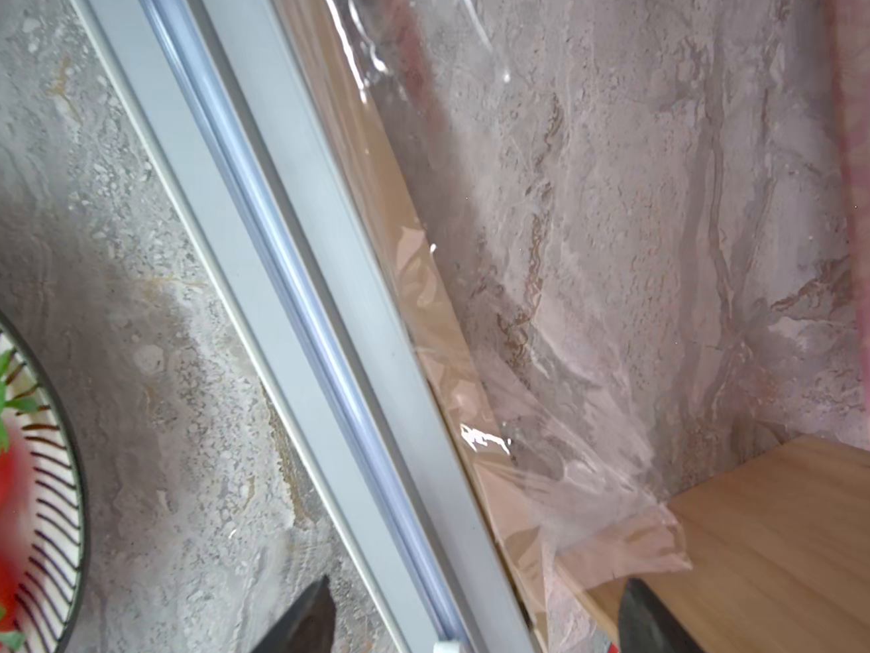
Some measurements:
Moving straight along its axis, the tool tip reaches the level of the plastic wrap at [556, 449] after 13.0 cm.
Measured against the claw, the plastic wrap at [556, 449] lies right.
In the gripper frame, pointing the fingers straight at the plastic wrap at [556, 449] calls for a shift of 4.4 cm to the right and 6.2 cm down.
